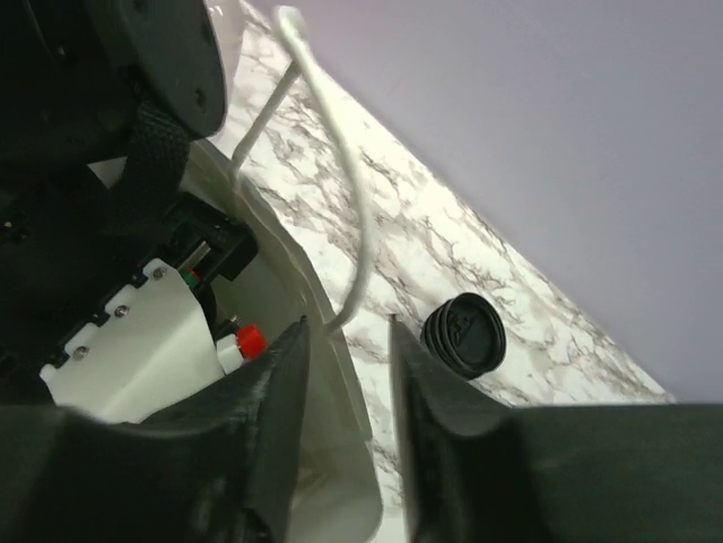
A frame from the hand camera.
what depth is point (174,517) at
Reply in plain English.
I'd estimate 2.5 inches.

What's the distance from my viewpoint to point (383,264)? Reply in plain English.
Maybe 22.0 inches.

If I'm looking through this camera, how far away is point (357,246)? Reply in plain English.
Around 21.9 inches.

